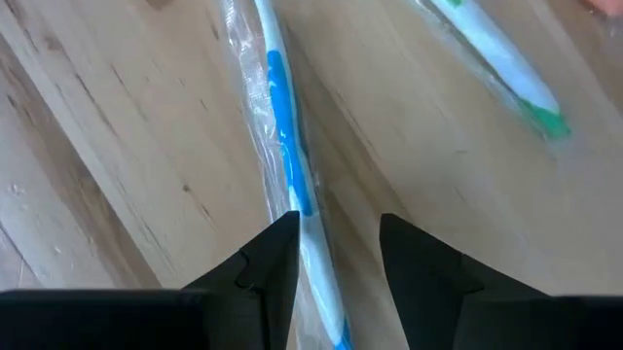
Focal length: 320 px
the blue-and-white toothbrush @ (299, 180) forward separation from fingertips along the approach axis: 12 millimeters.
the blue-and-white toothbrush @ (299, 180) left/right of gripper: Left.
